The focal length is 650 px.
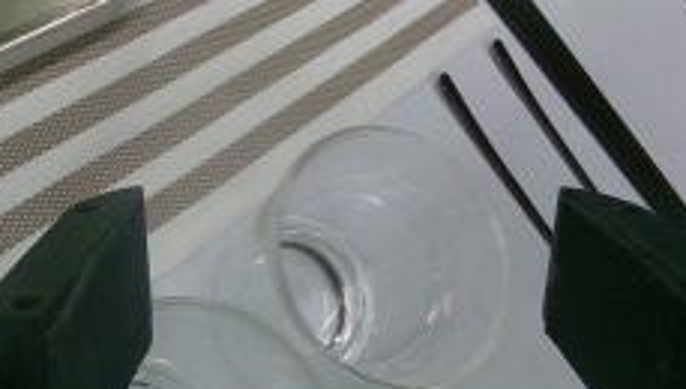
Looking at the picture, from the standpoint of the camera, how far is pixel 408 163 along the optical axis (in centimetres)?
20.2

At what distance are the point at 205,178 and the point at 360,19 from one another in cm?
11.8

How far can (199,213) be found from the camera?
241mm

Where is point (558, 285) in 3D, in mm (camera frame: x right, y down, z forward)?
(33, 14, 104)

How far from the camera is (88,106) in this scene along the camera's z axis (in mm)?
235

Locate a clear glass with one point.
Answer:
(384, 261)

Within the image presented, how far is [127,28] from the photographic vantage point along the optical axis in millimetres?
253

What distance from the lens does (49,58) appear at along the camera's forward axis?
0.234 m

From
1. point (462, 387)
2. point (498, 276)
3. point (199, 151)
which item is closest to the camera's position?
point (498, 276)

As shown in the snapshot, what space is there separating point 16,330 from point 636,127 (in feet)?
1.235

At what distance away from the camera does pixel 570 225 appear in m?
0.099

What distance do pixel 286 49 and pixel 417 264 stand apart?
0.370 feet

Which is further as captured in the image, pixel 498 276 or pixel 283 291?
pixel 498 276

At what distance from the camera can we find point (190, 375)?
21.5cm

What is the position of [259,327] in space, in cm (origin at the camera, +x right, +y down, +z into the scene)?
(-2.0, 3.2, 15.4)

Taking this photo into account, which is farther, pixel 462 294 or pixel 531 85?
pixel 531 85

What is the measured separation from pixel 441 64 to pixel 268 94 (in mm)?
99

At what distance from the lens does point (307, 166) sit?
17.3cm
